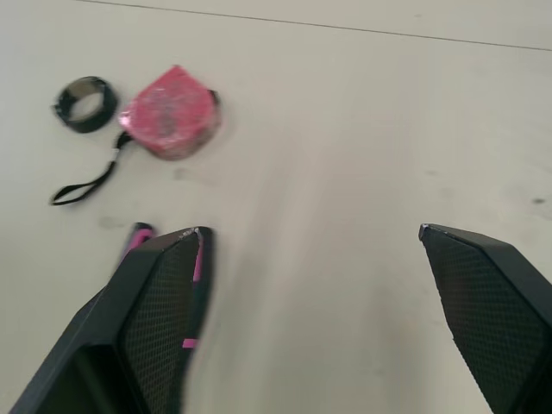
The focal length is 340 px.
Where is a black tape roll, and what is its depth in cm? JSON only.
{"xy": [84, 86], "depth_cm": 25.9}
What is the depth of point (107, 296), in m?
0.062
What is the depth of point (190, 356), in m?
0.166
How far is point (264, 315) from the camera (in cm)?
17.2
